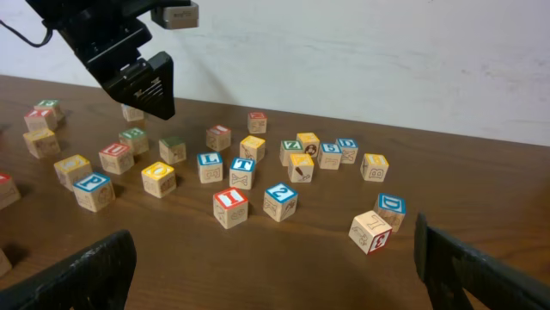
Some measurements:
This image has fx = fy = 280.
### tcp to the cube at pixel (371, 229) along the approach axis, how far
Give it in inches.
I'd say 6.6in.

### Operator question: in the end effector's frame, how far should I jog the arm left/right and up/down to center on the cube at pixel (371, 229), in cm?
Move the gripper 10.5cm to the right and 12.6cm down.

